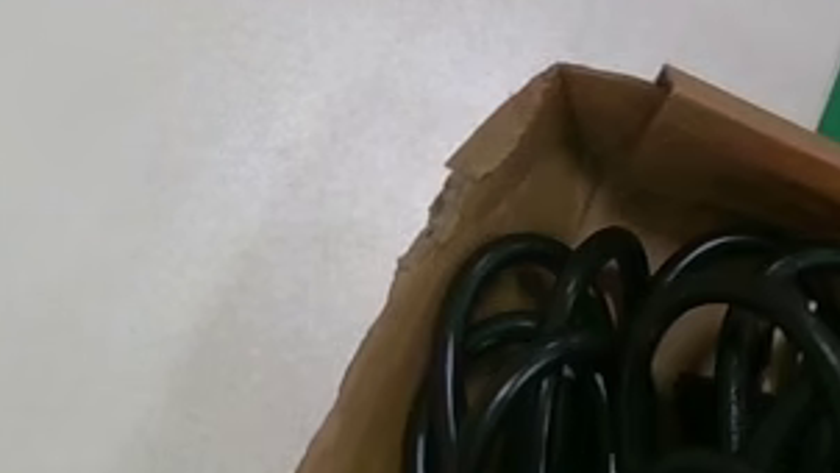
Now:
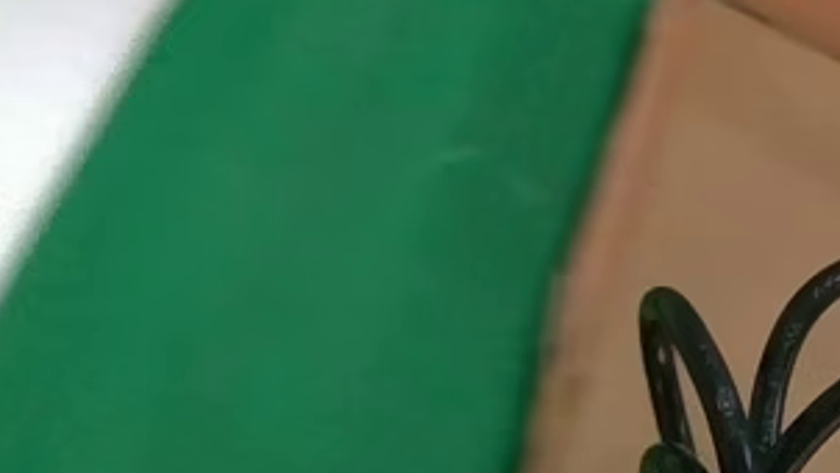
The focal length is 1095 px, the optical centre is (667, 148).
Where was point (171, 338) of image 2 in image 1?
out of view
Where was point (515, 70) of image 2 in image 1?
out of view
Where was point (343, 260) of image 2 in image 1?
out of view
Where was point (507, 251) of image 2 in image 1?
out of view
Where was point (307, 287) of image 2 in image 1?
out of view
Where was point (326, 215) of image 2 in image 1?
out of view
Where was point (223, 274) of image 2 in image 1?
out of view
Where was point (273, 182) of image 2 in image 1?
out of view
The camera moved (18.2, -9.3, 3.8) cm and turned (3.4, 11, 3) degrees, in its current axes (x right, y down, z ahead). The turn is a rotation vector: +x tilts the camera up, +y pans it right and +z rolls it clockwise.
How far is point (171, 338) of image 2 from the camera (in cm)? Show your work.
In image 1: out of view, so can't triangulate
Depth ~ 29.4 cm
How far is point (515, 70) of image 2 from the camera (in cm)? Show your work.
In image 1: out of view, so can't triangulate
Depth ~ 36.4 cm
